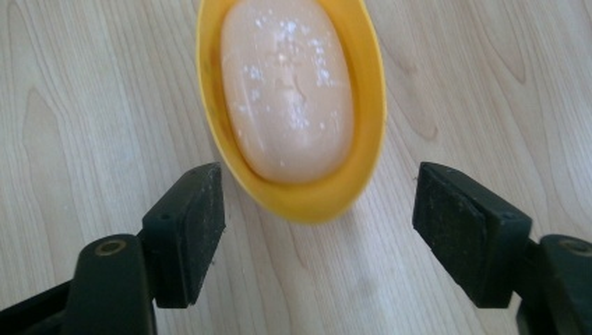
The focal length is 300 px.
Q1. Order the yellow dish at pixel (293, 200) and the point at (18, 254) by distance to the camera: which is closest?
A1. The yellow dish at pixel (293, 200) sits closer.

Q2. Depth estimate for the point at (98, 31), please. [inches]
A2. Approximately 7.4 inches.

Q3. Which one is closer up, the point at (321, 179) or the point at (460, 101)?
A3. It looks like the point at (321, 179) is nearer.

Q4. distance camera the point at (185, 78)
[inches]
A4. Around 7.3 inches.

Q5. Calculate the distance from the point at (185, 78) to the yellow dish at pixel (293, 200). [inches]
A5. Looks like 4.3 inches.

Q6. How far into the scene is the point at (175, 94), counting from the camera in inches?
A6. About 7.2 inches from the camera.

